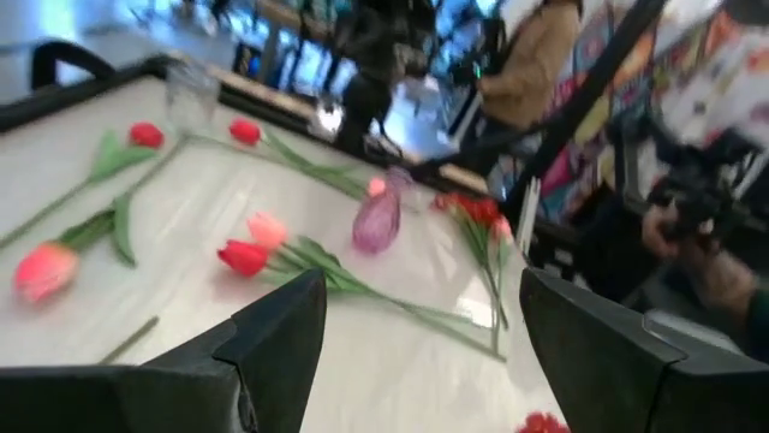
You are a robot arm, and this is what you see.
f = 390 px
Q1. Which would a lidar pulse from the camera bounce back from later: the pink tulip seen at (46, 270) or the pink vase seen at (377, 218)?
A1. the pink vase

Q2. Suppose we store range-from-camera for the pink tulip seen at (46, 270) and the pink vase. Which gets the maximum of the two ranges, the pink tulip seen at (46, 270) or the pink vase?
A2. the pink vase

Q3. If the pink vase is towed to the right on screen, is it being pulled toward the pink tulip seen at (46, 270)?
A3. no

